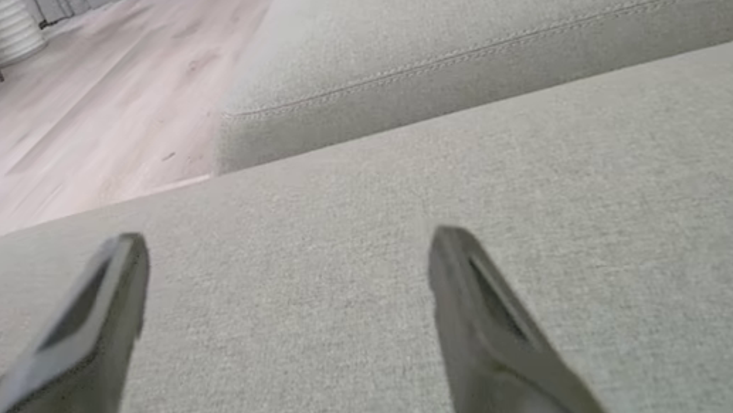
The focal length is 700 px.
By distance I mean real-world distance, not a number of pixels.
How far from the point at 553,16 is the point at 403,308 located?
15.84 inches

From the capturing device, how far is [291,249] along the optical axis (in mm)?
307

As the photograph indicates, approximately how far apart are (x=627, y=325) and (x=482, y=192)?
9.9 cm

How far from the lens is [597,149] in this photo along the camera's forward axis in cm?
30.8

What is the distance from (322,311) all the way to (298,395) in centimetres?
4.0

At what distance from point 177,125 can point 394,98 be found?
1.210 metres

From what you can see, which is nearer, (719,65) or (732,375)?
(732,375)

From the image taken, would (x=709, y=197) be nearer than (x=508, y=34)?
Yes

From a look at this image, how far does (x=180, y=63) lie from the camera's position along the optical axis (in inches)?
86.96

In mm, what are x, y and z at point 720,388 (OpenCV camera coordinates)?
(90, 47, 191)

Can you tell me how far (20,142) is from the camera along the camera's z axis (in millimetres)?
2023

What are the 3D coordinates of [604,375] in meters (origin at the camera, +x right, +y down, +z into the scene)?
(0.065, 0.047, 0.204)

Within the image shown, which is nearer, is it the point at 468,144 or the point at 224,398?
the point at 224,398

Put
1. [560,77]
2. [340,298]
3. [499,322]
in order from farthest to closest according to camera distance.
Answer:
[560,77]
[340,298]
[499,322]

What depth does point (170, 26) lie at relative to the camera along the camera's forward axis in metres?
2.742

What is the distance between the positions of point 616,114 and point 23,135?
6.952 feet

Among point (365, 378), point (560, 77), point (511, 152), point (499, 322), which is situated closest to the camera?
point (499, 322)

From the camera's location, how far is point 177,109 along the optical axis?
180.0 cm

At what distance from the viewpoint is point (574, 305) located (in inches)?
9.00

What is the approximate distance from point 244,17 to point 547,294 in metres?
2.352

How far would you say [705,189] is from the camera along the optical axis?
261mm

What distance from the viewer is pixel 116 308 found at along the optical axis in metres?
0.090

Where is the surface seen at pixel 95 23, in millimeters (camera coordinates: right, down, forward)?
(-1378, -935, 3415)
